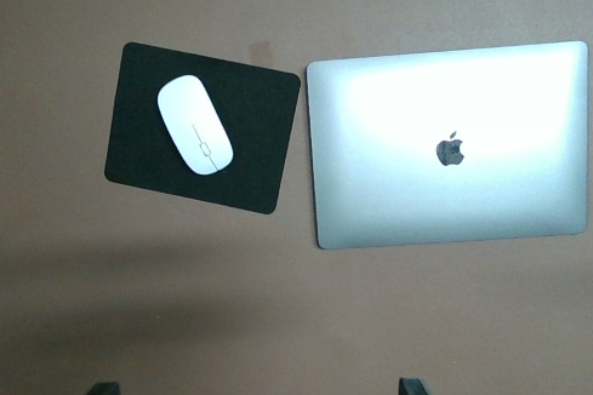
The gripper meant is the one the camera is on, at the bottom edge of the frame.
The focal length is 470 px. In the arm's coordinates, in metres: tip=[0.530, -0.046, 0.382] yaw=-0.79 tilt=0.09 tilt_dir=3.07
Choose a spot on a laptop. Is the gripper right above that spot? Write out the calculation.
Laptop: at (446, 147)
Where the gripper would land: (305, 218)
Offset right in the picture: about 0.159 m
Offset up in the picture: about 0.079 m
Picture right, in the arm's axes = (cos(yaw), sin(yaw)) = (cos(-0.79), sin(-0.79)) = (0.704, -0.710)
Picture up, in the arm's axes = (-sin(yaw), cos(yaw)) = (0.710, 0.704)
Move = offset right * picture right + offset up * picture up = 0.159 * (0.704, -0.710) + 0.079 * (0.710, 0.704) = (0.168, -0.057) m
Goal = tip + move = (0.530, -0.046) + (0.168, -0.057) = (0.698, -0.103) m
Distance to move = sqrt(0.168^2 + (-0.057)^2) = 0.177 m
Lined up (within 0.02 m)? 0.177 >= 0.02, so no
